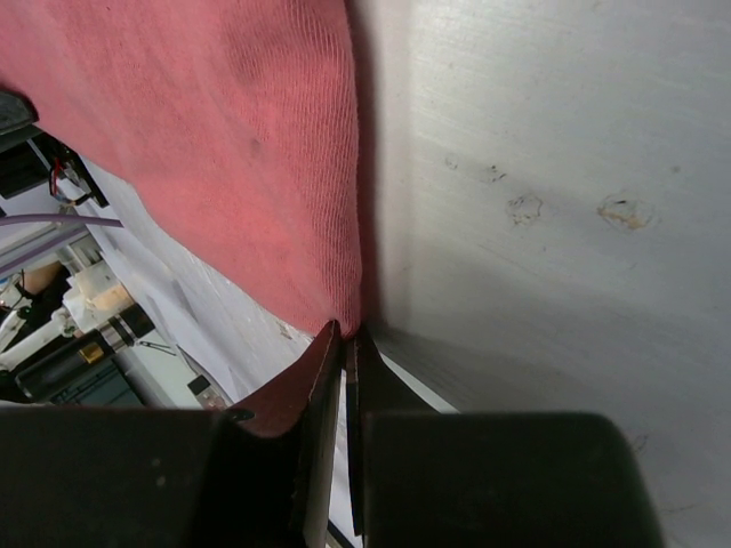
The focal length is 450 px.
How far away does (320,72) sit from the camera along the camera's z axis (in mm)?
76

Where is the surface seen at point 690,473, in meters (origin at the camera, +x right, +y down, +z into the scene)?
(0.059, 0.035, 0.080)

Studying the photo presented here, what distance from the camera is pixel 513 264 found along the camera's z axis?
0.269 feet

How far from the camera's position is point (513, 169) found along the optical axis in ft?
0.229

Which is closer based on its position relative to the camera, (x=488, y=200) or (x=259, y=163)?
(x=488, y=200)

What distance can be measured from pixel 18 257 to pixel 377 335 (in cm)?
80.0

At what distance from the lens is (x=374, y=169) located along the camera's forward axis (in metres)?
0.095

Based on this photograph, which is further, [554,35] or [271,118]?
[271,118]

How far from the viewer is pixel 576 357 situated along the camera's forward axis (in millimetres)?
84

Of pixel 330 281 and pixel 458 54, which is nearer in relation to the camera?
pixel 458 54

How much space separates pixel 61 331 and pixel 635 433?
155.7cm

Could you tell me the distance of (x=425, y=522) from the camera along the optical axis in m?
0.030

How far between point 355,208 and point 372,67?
32mm

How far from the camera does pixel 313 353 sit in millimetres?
112

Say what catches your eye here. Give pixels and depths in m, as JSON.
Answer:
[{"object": "shirt", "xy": [206, 137], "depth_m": 0.124}]

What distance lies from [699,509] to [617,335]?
0.135ft

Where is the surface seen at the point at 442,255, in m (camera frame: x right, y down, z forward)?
(0.016, -0.005, 0.096)

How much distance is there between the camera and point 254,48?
0.258 ft
